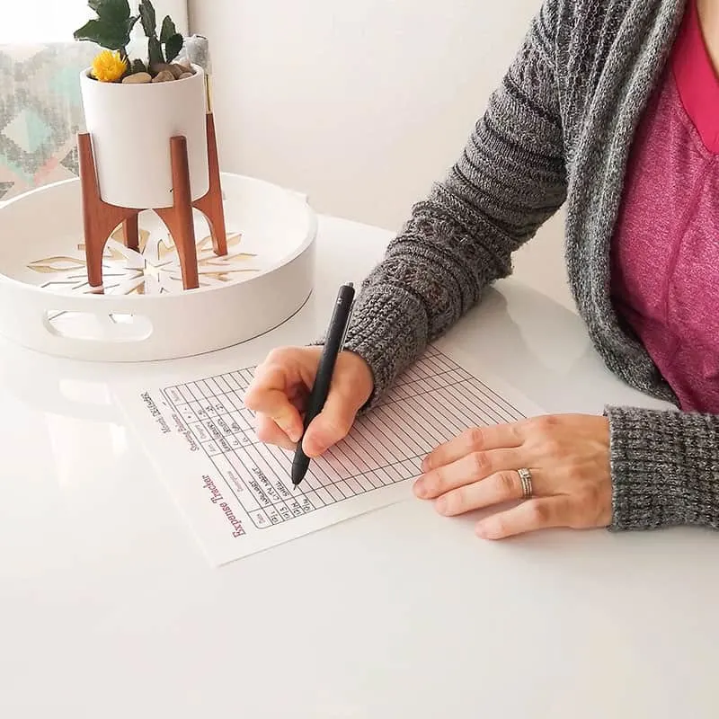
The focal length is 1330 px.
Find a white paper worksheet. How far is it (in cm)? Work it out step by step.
Position in the image: (261, 474)
Edge pixels: (161, 474), (522, 414)
Size in the image = √((522 − 161)² + (474 − 414)²) = 366 px
Physical size ≈ 25.4 cm
Depth = focal length × physical size ÷ size in the image = 1330 × 25.4 ÷ 366 = 92.3 cm
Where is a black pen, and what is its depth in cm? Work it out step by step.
Position in the image: (324, 372)
Edge pixels: (294, 485), (350, 282)
Size in the image = √((350 − 294)² + (485 − 282)²) = 211 px
Physical size ≈ 14.5 cm
Depth = focal length × physical size ÷ size in the image = 1330 × 14.5 ÷ 211 = 91.4 cm
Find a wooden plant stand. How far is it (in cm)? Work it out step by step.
Position in the image: (171, 217)
Edge pixels: (84, 222), (221, 200)
Size in the image = √((221 − 84)² + (222 − 200)²) = 139 px
Physical size ≈ 11.2 cm
Depth = focal length × physical size ÷ size in the image = 1330 × 11.2 ÷ 139 = 107.2 cm
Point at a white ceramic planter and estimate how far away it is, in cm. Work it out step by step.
Position in the image: (145, 137)
Edge pixels: (145, 84), (146, 207)
Size in the image = √((146 − 145)² + (207 − 84)²) = 123 px
Physical size ≈ 9.5 cm
Depth = focal length × physical size ÷ size in the image = 1330 × 9.5 ÷ 123 = 102.7 cm
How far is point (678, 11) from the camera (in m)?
0.941
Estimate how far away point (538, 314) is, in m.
1.129
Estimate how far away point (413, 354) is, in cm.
103.0
